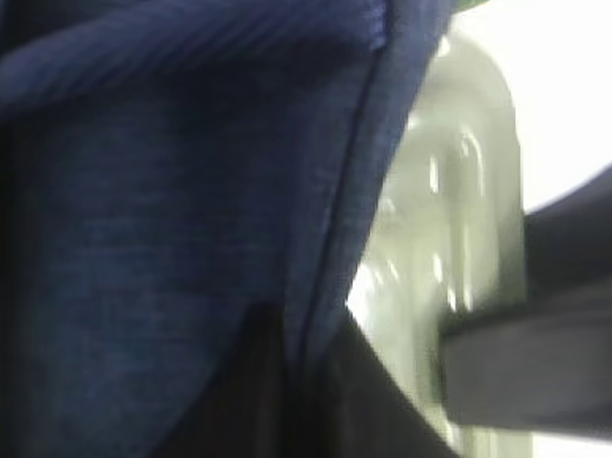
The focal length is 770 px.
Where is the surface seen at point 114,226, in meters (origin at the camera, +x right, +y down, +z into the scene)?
(-0.029, 0.000, 0.119)

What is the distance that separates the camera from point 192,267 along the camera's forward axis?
117mm

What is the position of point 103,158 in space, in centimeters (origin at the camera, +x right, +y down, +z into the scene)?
(-3.1, -1.1, 11.9)

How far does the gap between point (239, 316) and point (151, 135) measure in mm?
31

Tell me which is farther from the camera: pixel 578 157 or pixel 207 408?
pixel 578 157

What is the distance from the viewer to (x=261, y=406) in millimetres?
89

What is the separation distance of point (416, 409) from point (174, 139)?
55mm

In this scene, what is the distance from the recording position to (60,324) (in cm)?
12.0

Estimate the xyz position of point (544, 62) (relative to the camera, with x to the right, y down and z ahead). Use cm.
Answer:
(10.8, -7.6, 35.0)

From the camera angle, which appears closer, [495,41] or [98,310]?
[98,310]

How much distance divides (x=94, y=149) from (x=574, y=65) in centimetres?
29.2

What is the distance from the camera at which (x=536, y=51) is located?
0.35 m

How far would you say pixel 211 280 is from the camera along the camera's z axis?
0.12 m

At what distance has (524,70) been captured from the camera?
1.137 ft

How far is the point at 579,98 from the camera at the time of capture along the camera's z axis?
35.9 cm

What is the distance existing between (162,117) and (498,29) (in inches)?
10.13

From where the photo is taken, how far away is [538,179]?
13.91 inches

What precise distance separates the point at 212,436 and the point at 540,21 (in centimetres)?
31.1

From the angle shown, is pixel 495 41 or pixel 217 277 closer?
pixel 217 277

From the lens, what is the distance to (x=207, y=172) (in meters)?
0.12
